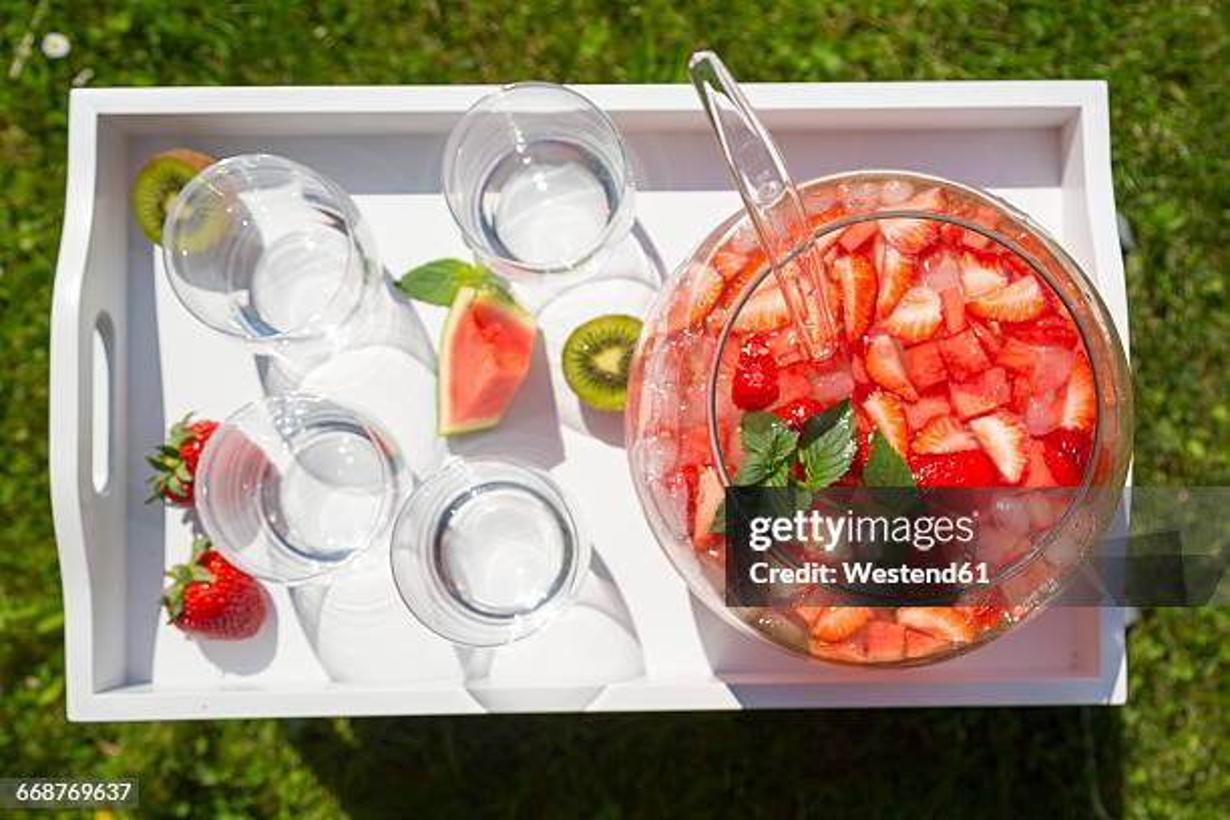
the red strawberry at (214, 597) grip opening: 0.047 m
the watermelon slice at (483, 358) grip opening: 0.040 m
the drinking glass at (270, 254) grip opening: 0.083 m
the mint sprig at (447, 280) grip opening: 0.021 m
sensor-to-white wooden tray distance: 0.818 m
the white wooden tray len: 0.489 m
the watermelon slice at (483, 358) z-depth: 0.797 m
